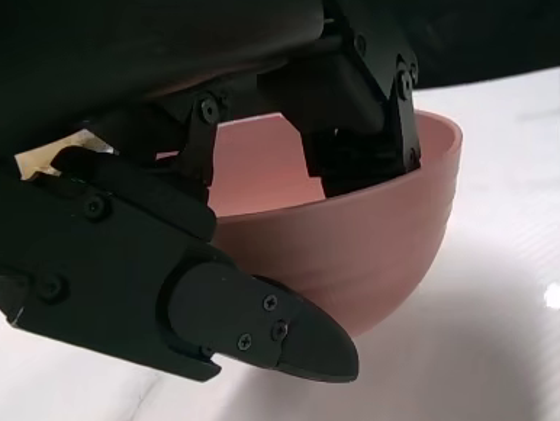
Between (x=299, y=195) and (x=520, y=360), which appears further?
(x=299, y=195)

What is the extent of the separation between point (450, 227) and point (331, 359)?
0.167 metres

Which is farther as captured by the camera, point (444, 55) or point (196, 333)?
point (444, 55)

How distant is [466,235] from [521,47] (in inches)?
18.37

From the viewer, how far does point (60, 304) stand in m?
0.088

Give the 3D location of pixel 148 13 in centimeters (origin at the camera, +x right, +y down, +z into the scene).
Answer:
(-1.5, -2.3, 6.8)

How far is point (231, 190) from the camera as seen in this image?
0.734 feet

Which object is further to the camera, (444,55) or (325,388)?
(444,55)

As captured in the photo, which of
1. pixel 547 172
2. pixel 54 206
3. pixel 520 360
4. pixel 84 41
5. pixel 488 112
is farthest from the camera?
pixel 488 112

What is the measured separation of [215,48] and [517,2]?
2.128ft

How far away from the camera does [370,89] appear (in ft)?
0.415

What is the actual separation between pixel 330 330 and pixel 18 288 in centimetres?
6.6

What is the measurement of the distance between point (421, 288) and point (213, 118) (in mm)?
140

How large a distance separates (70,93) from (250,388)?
0.613 ft

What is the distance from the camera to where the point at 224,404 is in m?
0.229

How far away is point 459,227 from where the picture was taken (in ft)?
0.900

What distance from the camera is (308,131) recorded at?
136mm

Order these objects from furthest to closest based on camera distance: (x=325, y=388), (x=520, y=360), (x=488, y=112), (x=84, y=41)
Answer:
(x=488, y=112) > (x=325, y=388) > (x=520, y=360) > (x=84, y=41)

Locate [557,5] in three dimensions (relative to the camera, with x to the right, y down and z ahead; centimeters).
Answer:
(31.2, -23.1, 61.0)

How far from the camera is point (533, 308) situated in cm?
20.8

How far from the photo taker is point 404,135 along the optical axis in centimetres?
13.7

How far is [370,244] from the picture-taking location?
132 mm

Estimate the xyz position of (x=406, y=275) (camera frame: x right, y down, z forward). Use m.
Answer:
(0.033, 0.016, 0.145)
